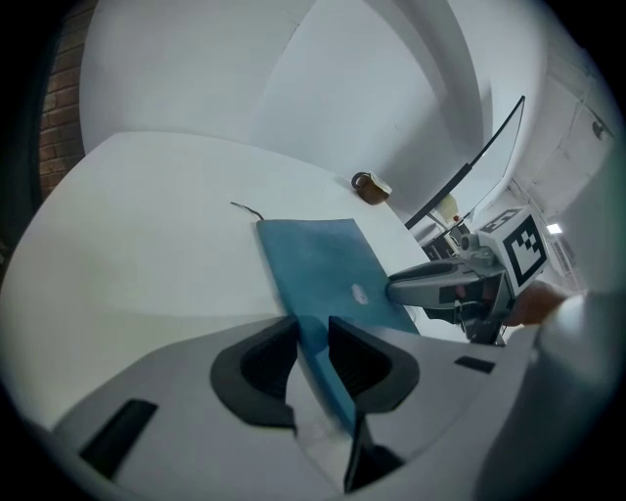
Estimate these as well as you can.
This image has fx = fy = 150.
Need depth of the mug @ [370, 186] from the camera.
Answer:
14.5 in, roughly.
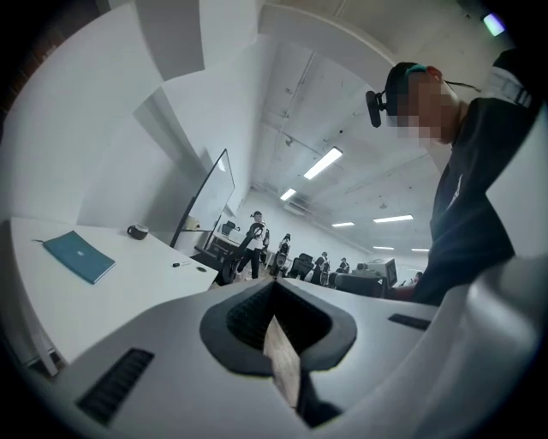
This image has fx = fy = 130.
Need depth of the spot at [247, 118] from the camera.
Answer:
60.2 in, roughly.
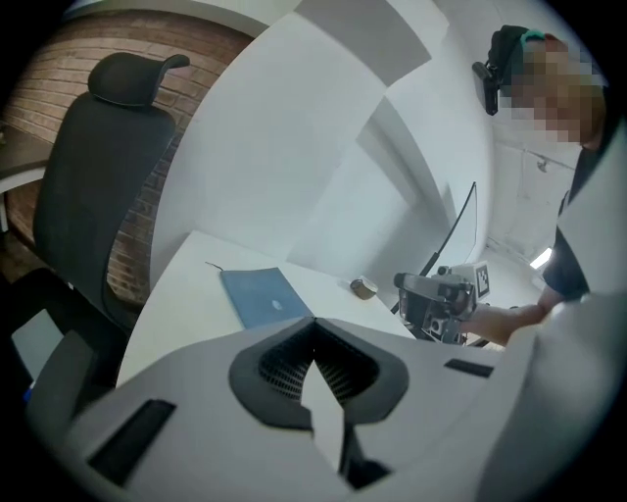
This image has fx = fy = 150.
Need depth of the tape @ [362, 286] from the camera.
Answer:
21.5 in, roughly.
